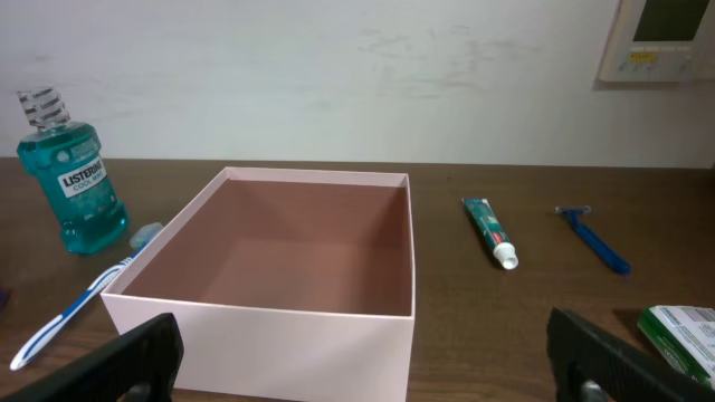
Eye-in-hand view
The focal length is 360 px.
What's nearer the camera in this picture, the spot at [475, 303] or the white wall panel at [667, 40]?
[1] the spot at [475, 303] [2] the white wall panel at [667, 40]
1
How far off is the spot at [582, 199] from the white wall panel at [667, 40]?
[1] 11.3 cm [2] 24.8 cm [3] 118.5 cm [4] 54.2 cm
2
How far away does the spot at [617, 366] sit from the point where this was shot?
[1] 6.6 cm [2] 13.3 cm
1
Camera-to-spot at [582, 199] range?
[1] 51.3 cm [2] 34.7 cm
1
